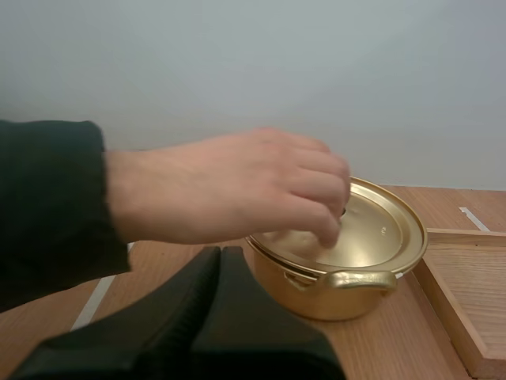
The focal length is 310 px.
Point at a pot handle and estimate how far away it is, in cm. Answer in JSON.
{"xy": [383, 281], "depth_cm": 19.5}
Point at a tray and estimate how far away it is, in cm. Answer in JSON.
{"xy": [461, 272], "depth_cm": 32.1}
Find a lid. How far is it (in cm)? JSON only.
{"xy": [383, 233], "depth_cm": 27.0}
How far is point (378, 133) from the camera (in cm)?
46.0
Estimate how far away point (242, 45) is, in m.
0.41
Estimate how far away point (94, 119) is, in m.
0.46
